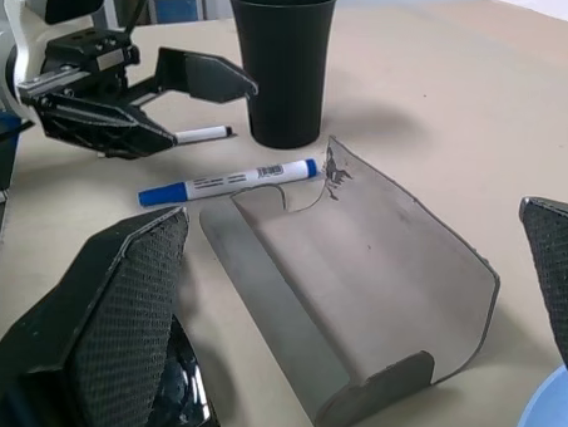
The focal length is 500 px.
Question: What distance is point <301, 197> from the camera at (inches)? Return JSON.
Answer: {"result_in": 14.2}

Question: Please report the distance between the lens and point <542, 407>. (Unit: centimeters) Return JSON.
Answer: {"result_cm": 18.9}

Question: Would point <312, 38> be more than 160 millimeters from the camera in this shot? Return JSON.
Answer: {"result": true}

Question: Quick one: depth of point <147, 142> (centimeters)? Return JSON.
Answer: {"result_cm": 26.2}

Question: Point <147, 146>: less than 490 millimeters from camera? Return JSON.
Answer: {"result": true}

